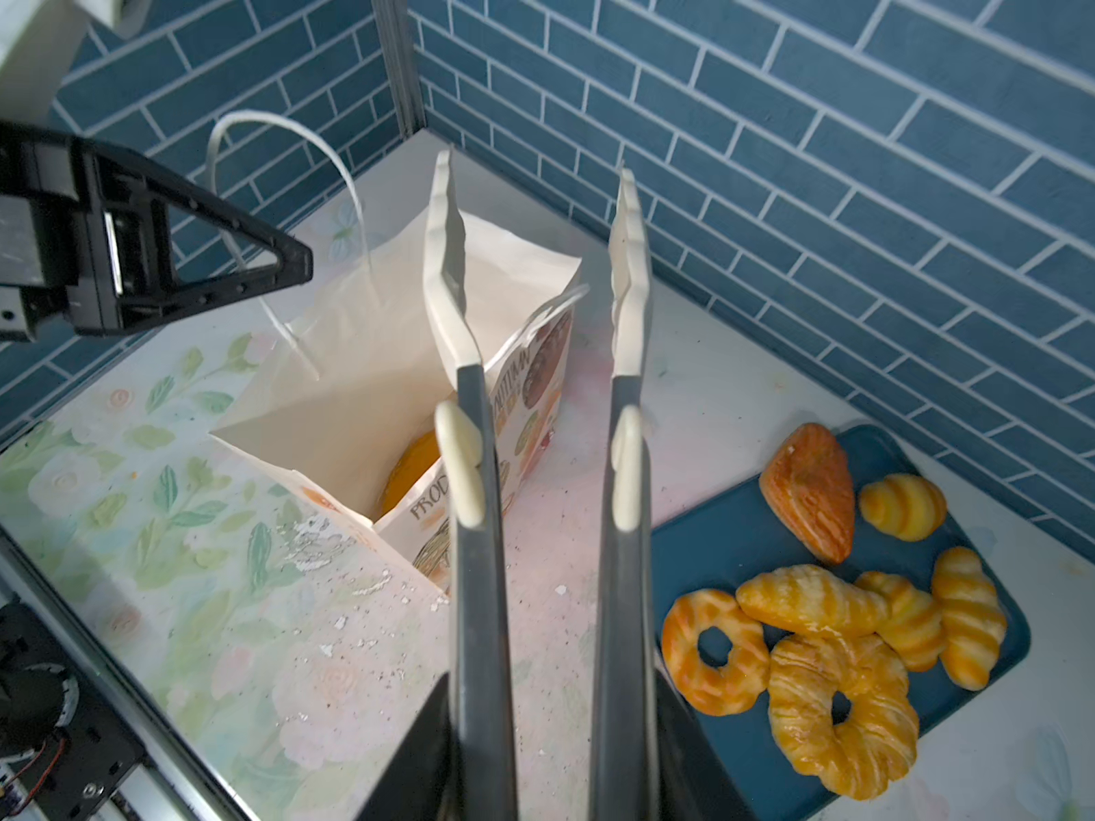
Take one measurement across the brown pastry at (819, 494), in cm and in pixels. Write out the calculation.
Actual size ≈ 8.8 cm
Edges: (787, 526), (847, 468)
Size in the image = √((847 - 787)² + (526 - 468)²) = 83 px
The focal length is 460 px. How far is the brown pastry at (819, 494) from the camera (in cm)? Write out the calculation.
Depth = focal length · actual size / size in the image = 460 · 8.8 / 83 = 48.8 cm
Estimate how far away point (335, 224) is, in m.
0.667
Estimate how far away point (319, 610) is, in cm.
46.8
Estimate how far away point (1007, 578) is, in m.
0.530
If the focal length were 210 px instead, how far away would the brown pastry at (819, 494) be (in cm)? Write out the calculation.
Depth = focal length · actual size / size in the image = 210 · 8.8 / 83 = 22.3 cm
